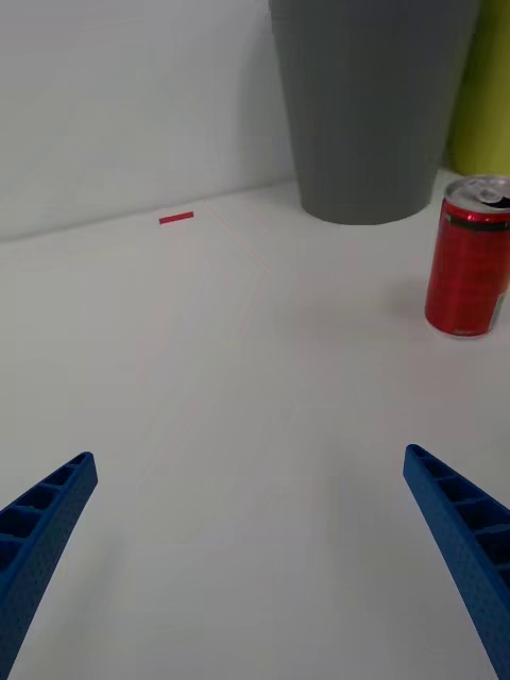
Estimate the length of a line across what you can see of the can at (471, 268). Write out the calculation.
Physical size: about 11.0 cm
Edges: (460, 336), (487, 175)
Apparent size = sqrt((487 - 460)^2 + (336 - 175)^2) = 163 px
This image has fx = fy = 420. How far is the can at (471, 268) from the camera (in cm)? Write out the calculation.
Depth = focal length * physical size / apparent size = 420 * 11.0 / 163 = 28.3 cm
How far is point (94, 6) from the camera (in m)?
0.431
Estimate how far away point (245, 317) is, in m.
0.359
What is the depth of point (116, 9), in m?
0.435
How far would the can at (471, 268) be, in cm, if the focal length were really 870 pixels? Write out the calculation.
Depth = focal length * physical size / apparent size = 870 * 11.0 / 163 = 58.7 cm
